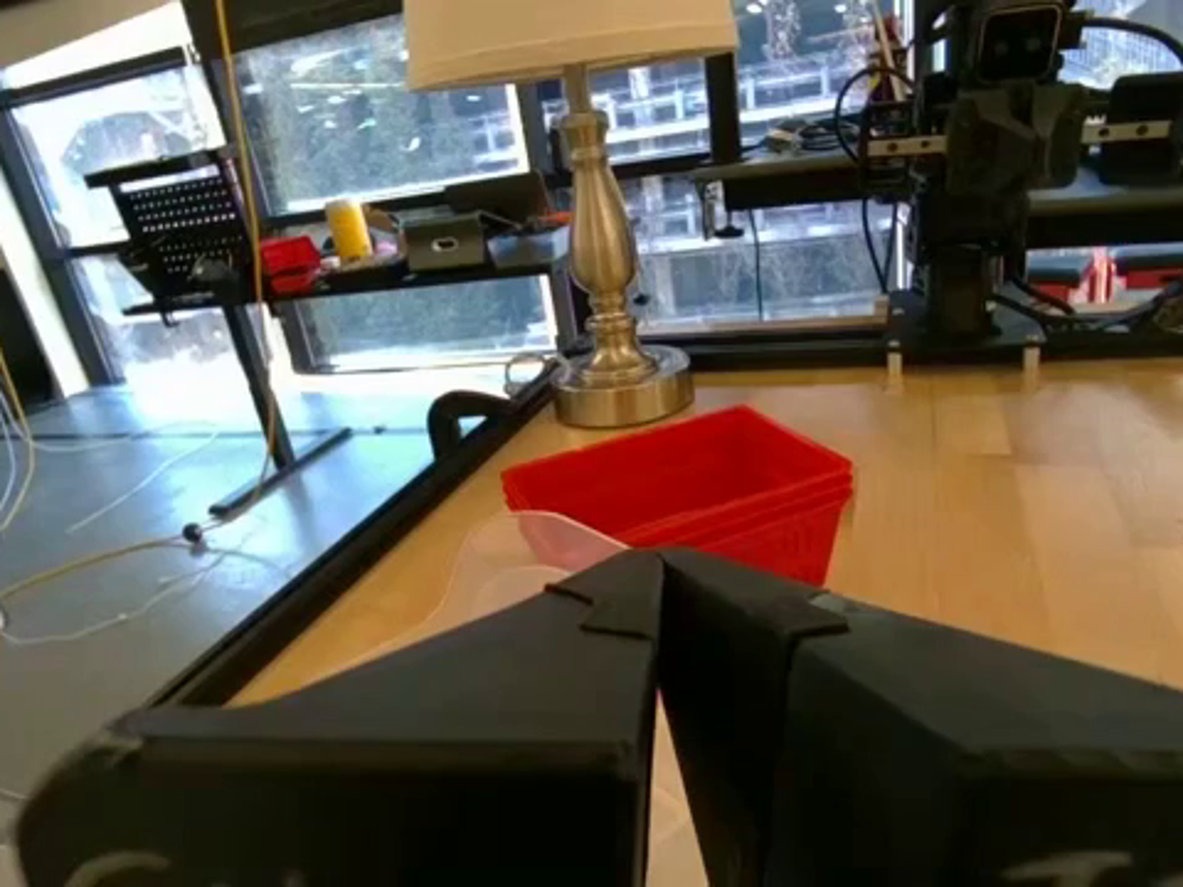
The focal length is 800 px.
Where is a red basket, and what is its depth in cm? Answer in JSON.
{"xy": [765, 513], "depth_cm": 38.3}
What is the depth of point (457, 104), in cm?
356.3
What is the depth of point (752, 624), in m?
0.07
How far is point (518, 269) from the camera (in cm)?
223.5
